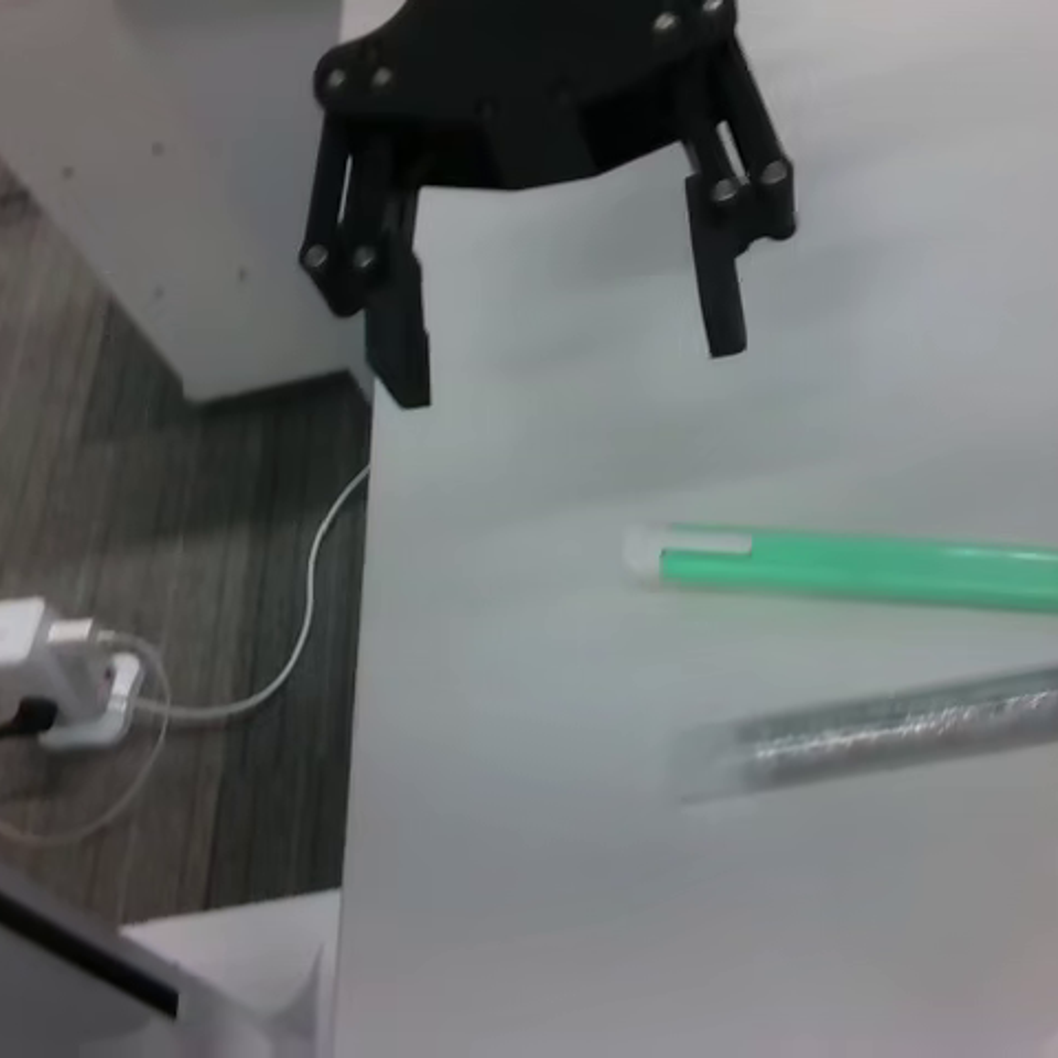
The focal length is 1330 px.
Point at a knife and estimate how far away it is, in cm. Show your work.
Location: (882, 574)
Edge pixels: (876, 599), (880, 536)
Apparent size = √((880 − 876)² + (599 − 536)²) = 63 px
Real size ≈ 1.7 cm
Depth = focal length × real size / apparent size = 1330 × 1.7 / 63 = 35.9 cm
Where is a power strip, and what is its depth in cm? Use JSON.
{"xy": [36, 662], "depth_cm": 127.6}
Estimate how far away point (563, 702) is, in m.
0.350
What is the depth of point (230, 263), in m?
1.443
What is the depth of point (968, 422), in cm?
36.8
